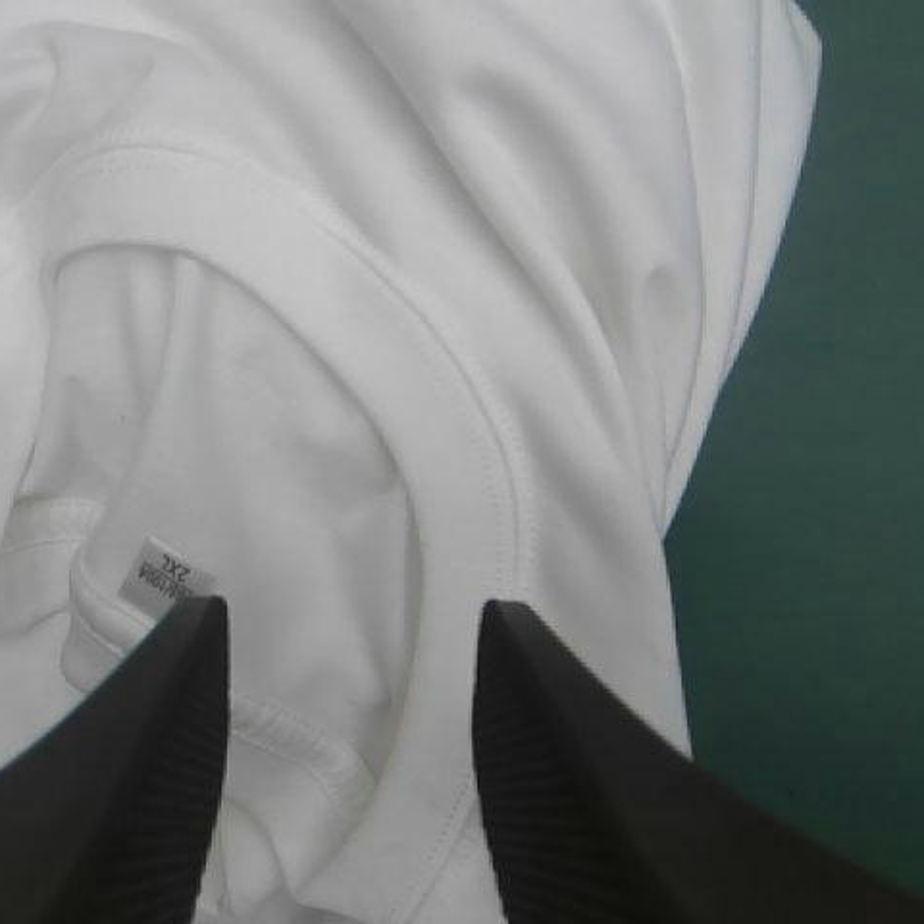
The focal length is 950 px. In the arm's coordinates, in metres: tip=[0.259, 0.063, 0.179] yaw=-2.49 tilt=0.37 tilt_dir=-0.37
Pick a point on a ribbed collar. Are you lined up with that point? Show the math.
Ribbed collar: pixel (480, 422)
Going straight down, the gripper lands at: (431, 539)
Gap right in the image ≈ 0.012 m
Gap up in the image ≈ 0.030 m
Image right, in the arm's axes = (cos(yaw), sin(yaw)) = (cos(-2.49), sin(-2.49)) = (-0.795, -0.606)
Image up, in the arm's axes = (-sin(yaw), cos(yaw)) = (0.606, -0.795)
Move = gap right × image right + gap up × image up = 0.012 × (-0.795, -0.606) + 0.030 × (0.606, -0.795) = (0.009, -0.031) m
New position = tip + move = (0.259, 0.063) + (0.009, -0.031) = (0.268, 0.032) m
Length of the move = √(0.009² + (-0.031)²) = 0.032 m
Lined up (within 0.02 m)? 0.032 ≥ 0.02, so no
